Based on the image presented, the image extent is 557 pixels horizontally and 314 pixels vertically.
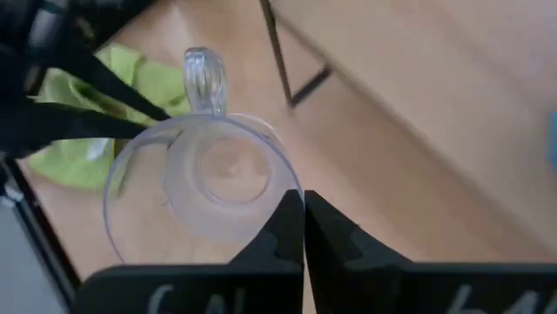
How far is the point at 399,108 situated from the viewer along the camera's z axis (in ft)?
0.485

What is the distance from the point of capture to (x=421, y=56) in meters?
0.154

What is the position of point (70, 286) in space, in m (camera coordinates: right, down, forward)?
(-0.223, 0.140, 0.300)

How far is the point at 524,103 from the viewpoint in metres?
0.139

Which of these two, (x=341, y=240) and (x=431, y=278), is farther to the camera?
(x=341, y=240)

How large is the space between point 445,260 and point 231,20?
359mm

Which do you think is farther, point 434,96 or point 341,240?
point 434,96

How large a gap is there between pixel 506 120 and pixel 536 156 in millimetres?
21

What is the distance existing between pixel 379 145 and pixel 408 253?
0.107 meters

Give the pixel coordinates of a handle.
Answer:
[204,74]

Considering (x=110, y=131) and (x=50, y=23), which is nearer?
(x=50, y=23)

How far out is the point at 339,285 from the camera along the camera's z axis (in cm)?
6.3

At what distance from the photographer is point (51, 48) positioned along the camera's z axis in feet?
0.485

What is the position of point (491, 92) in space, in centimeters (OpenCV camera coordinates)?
(10.9, -3.2, 14.3)

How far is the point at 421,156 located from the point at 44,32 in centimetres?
30.4

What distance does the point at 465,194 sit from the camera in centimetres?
26.6

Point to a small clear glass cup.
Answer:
(209, 188)

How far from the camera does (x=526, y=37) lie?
0.148 metres

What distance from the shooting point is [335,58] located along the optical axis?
0.161 m
